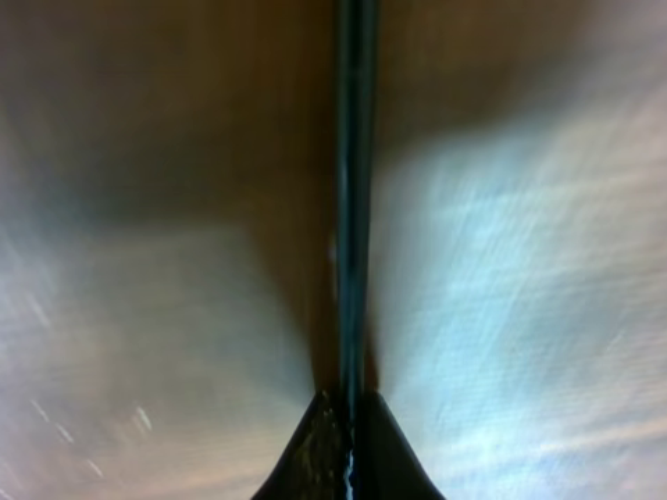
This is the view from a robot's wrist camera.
> Is it point <242, 350> or point <211, 179> that's closer to the camera?
point <211, 179>
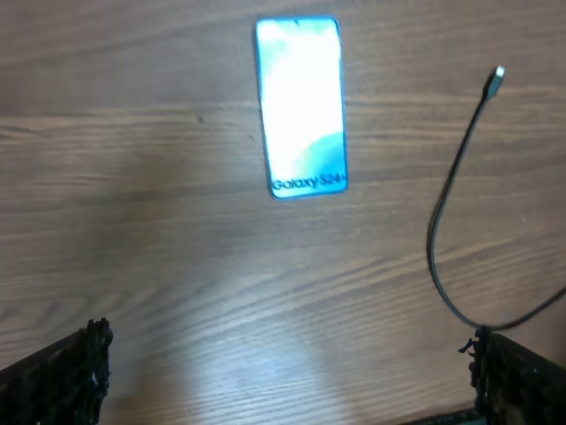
> Is it point <480, 109> or point <164, 78> that's closer to the camera?
point <164, 78>
